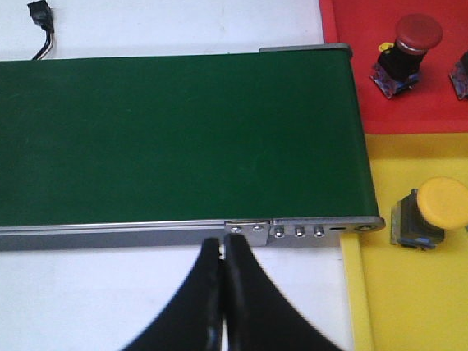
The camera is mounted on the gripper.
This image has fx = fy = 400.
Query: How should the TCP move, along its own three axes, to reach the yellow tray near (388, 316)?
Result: right 12.7 cm, then down 15.7 cm, then forward 15.8 cm
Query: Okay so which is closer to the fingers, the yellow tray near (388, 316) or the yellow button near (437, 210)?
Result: the yellow button
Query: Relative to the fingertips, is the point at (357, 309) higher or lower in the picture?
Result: lower
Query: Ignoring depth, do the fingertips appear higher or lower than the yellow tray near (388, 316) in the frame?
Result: higher
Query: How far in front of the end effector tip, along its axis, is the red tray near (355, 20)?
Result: about 37.7 cm
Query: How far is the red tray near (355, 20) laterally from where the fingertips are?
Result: right 14.3 cm
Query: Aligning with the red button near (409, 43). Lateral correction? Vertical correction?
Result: right 15.3 cm, then up 4.0 cm
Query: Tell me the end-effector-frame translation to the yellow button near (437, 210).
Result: right 14.3 cm, then down 6.1 cm, then forward 15.2 cm
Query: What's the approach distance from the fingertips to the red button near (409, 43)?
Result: about 25.7 cm
